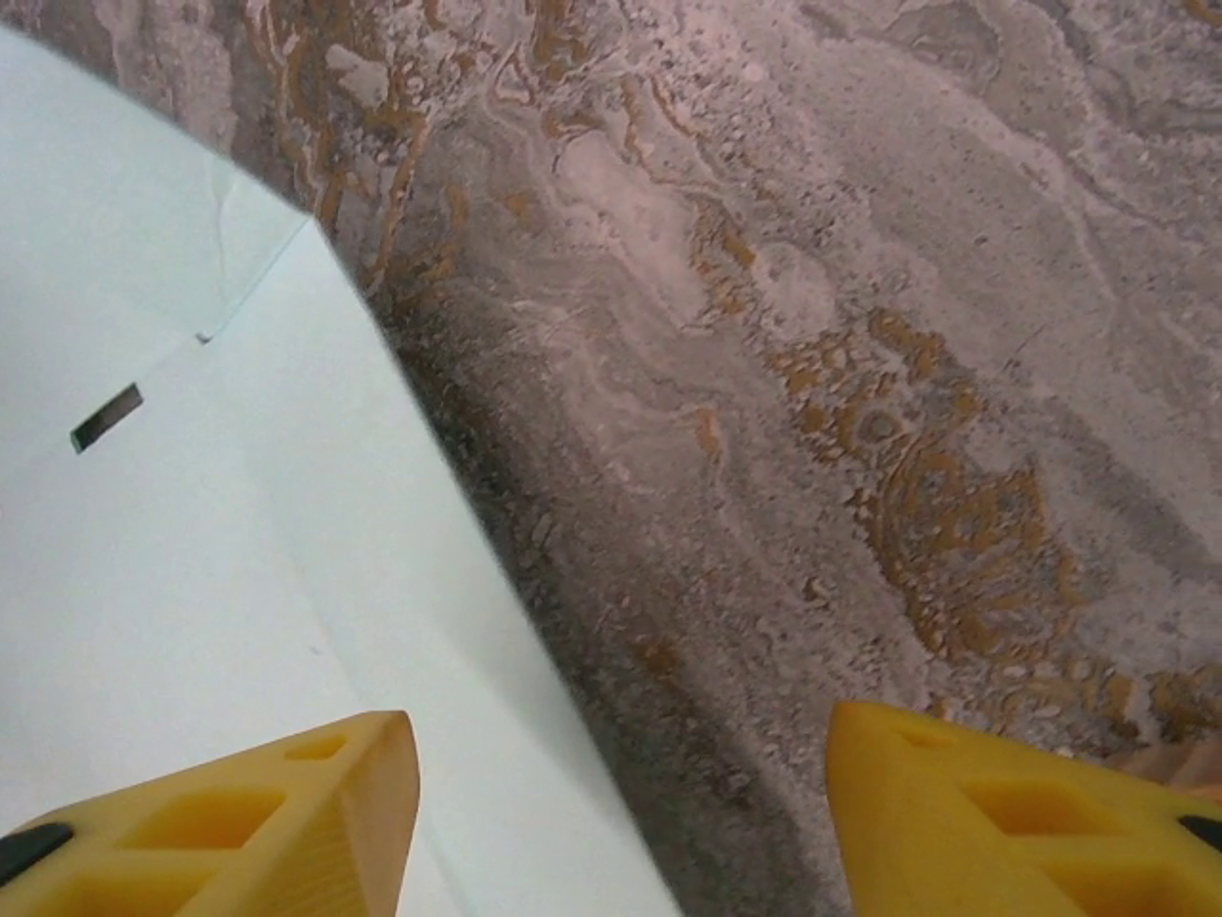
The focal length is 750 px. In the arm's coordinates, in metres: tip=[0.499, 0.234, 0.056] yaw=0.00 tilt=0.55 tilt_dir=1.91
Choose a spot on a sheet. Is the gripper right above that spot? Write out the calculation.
Sheet: at (172, 535)
Going straight down, the gripper lands at: (661, 682)
Error right in the image ≈ -0.099 m
Error up in the image ≈ 0.026 m
Image right, in the arm's axes = (cos(yaw), sin(yaw)) = (cos(0.00), sin(0.00)) = (1.000, 0.000)
Image up, in the arm's axes = (-sin(yaw), cos(yaw)) = (0.000, 1.000)
Move = error right × image right + error up × image up = -0.099 × (1.000, 0.000) + 0.026 × (0.000, 1.000) = (-0.099, 0.026) m
Goal = tip + move = (0.499, 0.234) + (-0.099, 0.026) = (0.400, 0.260) m
Distance to move = √((-0.099)² + 0.026²) = 0.102 m
Lined up (within 0.02 m)? 0.102 ≥ 0.02, so no
